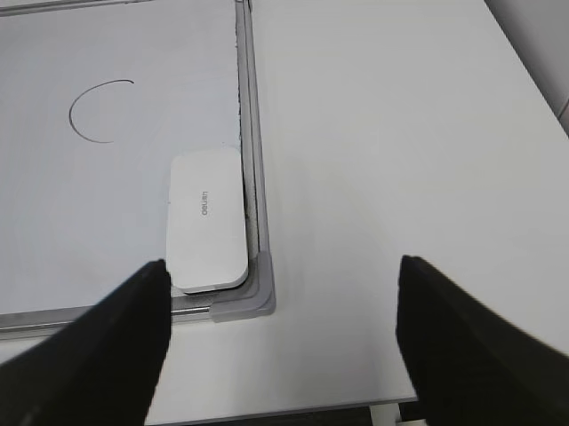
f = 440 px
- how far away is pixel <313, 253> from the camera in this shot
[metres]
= 0.357
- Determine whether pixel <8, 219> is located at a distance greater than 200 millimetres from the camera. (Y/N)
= Y
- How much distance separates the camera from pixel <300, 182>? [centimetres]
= 40.0
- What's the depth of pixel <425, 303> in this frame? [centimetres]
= 10.0
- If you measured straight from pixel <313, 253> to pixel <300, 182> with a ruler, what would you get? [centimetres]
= 7.4
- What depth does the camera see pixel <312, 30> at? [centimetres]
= 53.0
